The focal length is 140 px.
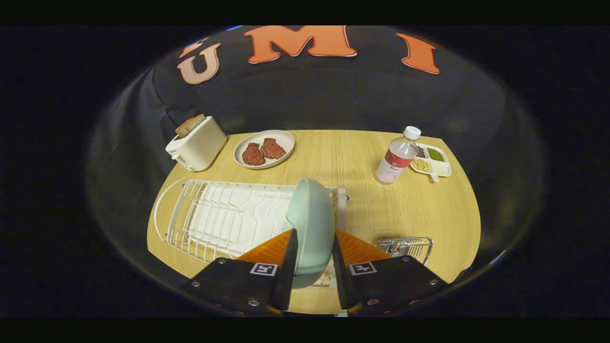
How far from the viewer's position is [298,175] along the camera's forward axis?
0.999 feet

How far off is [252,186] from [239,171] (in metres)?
0.079

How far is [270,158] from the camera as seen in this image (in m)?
0.316

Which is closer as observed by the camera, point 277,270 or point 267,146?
point 277,270

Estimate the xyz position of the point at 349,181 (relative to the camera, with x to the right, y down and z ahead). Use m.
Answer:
(0.095, -0.023, 0.290)

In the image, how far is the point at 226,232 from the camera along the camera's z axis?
245 mm

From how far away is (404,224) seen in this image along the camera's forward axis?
227mm

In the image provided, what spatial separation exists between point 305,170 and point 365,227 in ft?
0.597

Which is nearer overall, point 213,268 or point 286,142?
point 213,268

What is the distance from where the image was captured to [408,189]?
10.30 inches

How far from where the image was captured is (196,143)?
267mm

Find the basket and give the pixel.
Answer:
(407,247)

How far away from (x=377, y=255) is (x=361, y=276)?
0.033 meters

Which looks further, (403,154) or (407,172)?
(407,172)

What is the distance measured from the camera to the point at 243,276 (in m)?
0.061

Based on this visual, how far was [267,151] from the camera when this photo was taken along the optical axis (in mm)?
317

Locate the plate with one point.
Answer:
(310, 224)

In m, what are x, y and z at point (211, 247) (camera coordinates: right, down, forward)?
(-0.215, 0.126, 0.229)

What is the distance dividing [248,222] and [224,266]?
0.196 m
